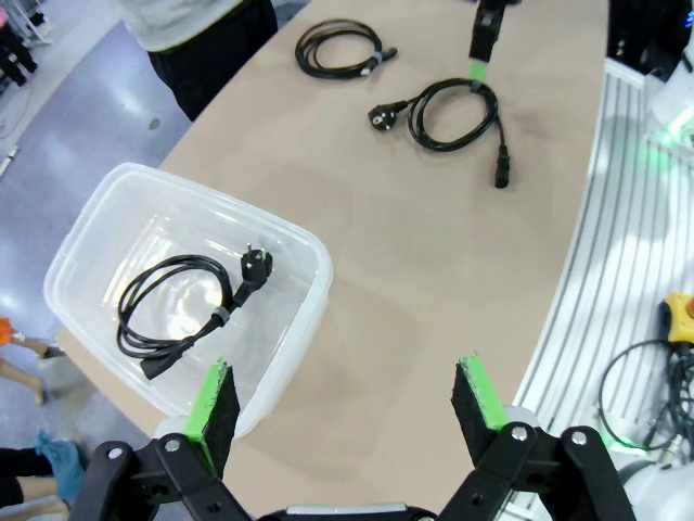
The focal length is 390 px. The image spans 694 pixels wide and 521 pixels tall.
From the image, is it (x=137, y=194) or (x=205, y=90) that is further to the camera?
(x=205, y=90)

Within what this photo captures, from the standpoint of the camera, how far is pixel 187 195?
414mm

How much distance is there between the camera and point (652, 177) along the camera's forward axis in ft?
2.01

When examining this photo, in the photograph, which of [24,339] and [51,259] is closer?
[24,339]

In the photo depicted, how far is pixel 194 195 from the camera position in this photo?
40.2 centimetres

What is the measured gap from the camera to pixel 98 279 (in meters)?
0.46

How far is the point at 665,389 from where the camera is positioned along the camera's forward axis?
476mm

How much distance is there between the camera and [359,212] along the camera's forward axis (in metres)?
0.49

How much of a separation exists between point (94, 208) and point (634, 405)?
2.734ft

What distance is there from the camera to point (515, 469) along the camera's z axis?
0.279ft

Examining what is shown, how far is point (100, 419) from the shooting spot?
135.4 cm

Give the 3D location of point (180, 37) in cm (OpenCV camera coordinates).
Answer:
(-35.9, -50.4, 70.3)

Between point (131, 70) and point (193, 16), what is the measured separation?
79.42 inches

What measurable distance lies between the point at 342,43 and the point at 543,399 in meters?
0.68

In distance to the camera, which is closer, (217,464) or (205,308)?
(217,464)

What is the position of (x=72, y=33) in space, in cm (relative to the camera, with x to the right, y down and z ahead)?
(-224.3, -193.2, 223.7)

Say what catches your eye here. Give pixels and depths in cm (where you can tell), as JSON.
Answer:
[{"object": "boxed cable", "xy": [178, 310]}, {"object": "clear box", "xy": [315, 251]}, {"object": "desk", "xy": [433, 282], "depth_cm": 44.8}]

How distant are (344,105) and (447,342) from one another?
1.232 ft
